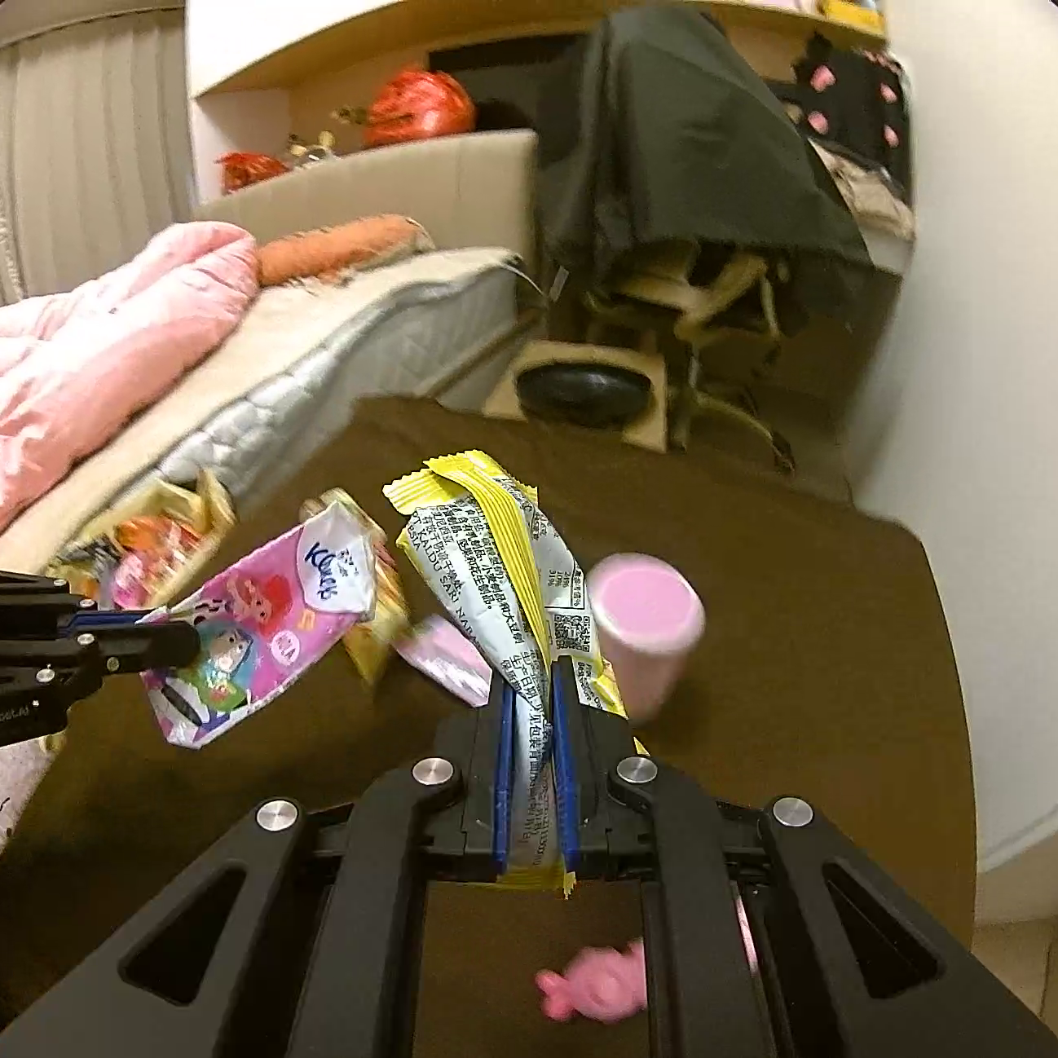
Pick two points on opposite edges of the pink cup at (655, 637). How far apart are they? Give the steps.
Actual size: about 6.5 cm
Edges: (621, 554), (674, 682)
Size in pixels = sqrt((674 - 621)^2 + (682 - 554)^2) = 139 px
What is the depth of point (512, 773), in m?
0.09
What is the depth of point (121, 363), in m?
0.46
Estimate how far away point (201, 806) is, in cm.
18.6
